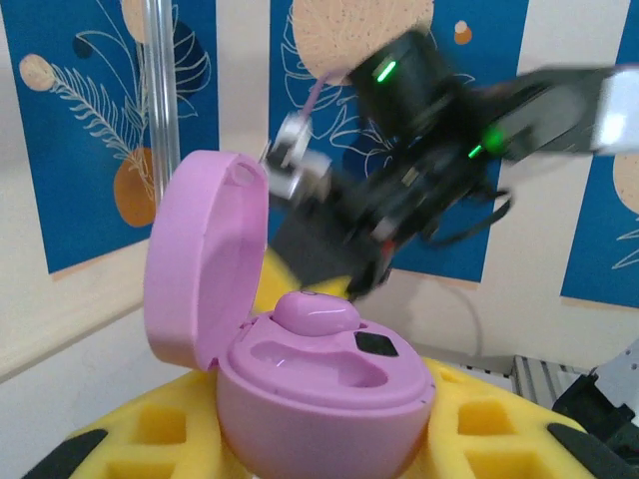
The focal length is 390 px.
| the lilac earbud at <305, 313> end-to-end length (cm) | 1.9 |
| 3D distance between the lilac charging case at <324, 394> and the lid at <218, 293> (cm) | 4.1 |
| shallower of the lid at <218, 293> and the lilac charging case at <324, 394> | lilac charging case |
